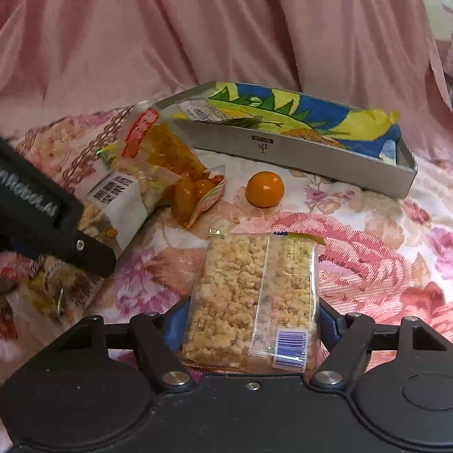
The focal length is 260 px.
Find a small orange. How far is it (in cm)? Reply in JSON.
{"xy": [265, 188], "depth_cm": 22.2}
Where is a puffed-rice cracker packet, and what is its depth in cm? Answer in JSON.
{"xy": [253, 300], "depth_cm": 12.1}
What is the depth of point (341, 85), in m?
0.436
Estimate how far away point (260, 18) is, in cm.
38.9
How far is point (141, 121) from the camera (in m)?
0.179
